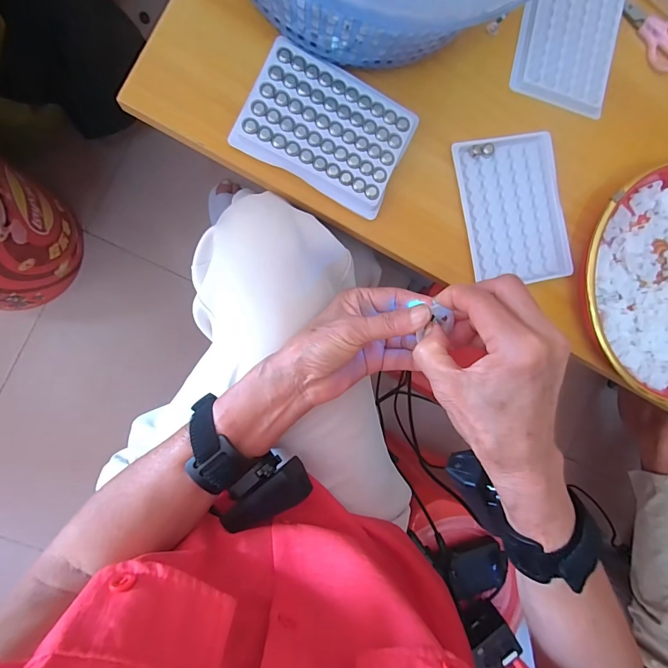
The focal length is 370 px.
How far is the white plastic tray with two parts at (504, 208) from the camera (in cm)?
32.6
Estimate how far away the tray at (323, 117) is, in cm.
29.2
